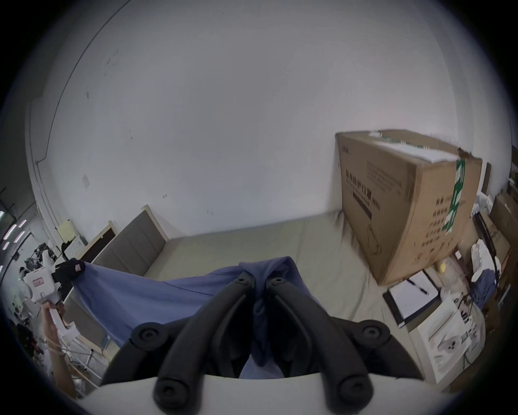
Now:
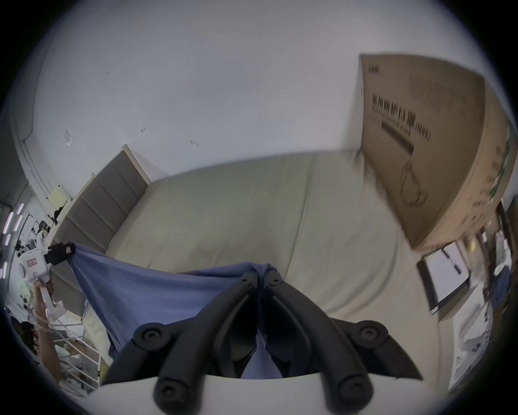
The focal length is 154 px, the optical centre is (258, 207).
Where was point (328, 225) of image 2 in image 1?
[312, 277]
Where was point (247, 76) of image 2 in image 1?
[249, 162]
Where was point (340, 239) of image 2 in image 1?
[321, 286]
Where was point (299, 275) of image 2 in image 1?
hidden
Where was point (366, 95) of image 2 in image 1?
[342, 166]
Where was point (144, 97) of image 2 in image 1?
[165, 169]
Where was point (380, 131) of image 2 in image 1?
[352, 199]
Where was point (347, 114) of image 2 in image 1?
[328, 183]
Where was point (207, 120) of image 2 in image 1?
[219, 195]
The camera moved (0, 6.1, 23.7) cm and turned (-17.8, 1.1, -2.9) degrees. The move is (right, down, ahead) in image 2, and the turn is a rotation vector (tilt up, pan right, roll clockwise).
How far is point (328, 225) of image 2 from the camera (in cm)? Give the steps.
Same point in image 1: (312, 277)
Lens distortion: too large to triangulate
Estimated depth: about 44.5 cm
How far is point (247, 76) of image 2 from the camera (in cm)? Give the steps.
Same point in image 1: (249, 162)
Lens distortion: too large to triangulate
Estimated depth: about 53.1 cm
